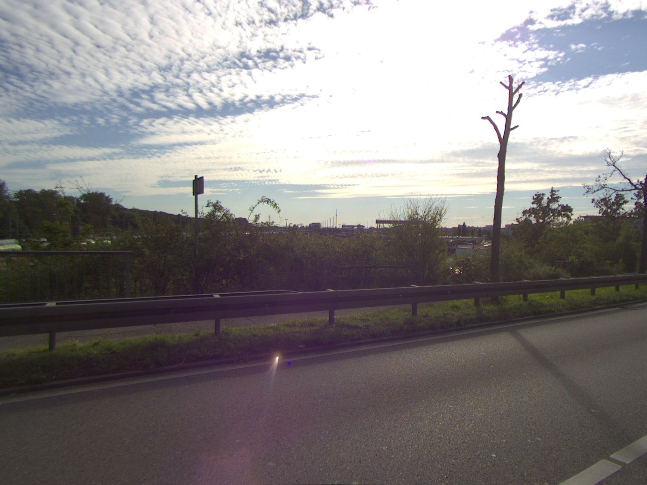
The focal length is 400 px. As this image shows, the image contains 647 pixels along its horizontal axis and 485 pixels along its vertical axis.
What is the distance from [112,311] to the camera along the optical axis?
5004mm

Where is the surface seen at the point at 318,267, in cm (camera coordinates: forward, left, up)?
(999, 11, -60)

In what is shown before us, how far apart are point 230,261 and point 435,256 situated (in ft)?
23.5

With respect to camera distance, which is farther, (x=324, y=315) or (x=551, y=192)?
(x=551, y=192)

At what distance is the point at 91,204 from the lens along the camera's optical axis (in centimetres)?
1300

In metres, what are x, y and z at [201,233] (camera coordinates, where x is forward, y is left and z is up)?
(9.45, 2.86, 0.19)

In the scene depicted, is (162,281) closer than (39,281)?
No

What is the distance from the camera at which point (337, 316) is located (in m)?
7.02

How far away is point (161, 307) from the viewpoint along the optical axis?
526cm

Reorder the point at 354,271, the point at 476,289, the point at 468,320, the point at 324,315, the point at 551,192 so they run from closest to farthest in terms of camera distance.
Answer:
the point at 324,315 < the point at 468,320 < the point at 476,289 < the point at 354,271 < the point at 551,192

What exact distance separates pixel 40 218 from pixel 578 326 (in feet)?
43.6

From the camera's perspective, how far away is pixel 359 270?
11.6 m

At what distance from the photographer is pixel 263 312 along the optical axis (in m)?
5.78

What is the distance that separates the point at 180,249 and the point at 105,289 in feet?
6.19

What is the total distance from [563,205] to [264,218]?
32.5m

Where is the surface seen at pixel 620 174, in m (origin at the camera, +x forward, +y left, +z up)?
(18.27, -13.94, 3.06)

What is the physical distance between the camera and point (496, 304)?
29.4ft

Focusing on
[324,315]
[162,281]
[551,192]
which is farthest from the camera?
[551,192]

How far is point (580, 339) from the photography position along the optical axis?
652 centimetres

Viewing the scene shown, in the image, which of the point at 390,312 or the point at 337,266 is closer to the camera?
the point at 390,312

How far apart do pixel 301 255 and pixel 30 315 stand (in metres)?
5.95

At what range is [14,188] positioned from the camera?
1143cm

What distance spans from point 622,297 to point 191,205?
510 inches
